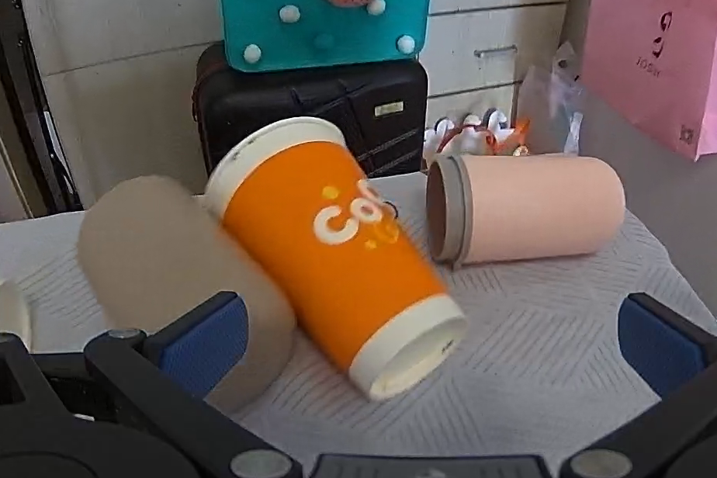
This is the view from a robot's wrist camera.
What's your best estimate of how long the beige cup at <490, 206> is? Answer in a sentence.

I'd put the beige cup at <490, 206> at 120 mm.

how wide would u say the beige cup at <490, 206> is
Answer in a sentence.

I'd estimate 60 mm.

If you stretched a string from the pink bag at <663, 25> straight to the grey striped cloth at <538, 379>, how long would it be? Tell me briefly.

Around 719 mm, point to point.

how far between the orange paper cup at <288, 192> and the beige cup at <490, 206>
Tell me briefly.

Around 108 mm.

